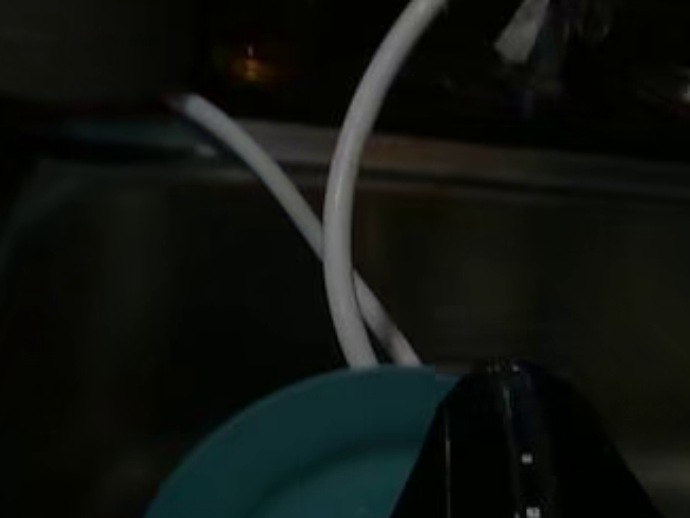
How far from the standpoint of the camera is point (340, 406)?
1.077ft

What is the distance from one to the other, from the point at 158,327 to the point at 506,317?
17.9 centimetres

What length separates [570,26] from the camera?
0.455 metres

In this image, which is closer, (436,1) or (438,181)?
(436,1)

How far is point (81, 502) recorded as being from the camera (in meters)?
0.414

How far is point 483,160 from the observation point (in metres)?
0.435

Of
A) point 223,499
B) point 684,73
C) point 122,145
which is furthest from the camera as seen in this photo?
point 684,73

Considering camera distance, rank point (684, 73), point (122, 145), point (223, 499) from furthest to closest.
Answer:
point (684, 73) → point (122, 145) → point (223, 499)

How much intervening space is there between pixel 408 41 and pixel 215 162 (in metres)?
0.121

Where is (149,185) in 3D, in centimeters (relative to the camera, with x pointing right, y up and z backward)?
(-8.8, 3.4, -39.9)

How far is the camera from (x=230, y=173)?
40.7cm

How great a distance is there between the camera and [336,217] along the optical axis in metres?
0.327

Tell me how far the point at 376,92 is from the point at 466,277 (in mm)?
140

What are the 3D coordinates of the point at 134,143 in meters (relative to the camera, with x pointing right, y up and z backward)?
(-0.098, 0.055, -0.414)

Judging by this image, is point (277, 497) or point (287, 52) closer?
point (277, 497)

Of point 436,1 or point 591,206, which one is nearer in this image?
point 436,1

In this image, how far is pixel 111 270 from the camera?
15.71 inches

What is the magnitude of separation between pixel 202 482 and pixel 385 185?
0.168 m

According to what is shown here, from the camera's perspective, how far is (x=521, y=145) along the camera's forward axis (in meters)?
0.447

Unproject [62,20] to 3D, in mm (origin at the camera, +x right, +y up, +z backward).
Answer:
(-116, 99, -364)

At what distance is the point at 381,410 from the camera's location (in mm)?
333

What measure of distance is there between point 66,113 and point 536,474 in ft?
1.208

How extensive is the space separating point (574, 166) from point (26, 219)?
10.42 inches
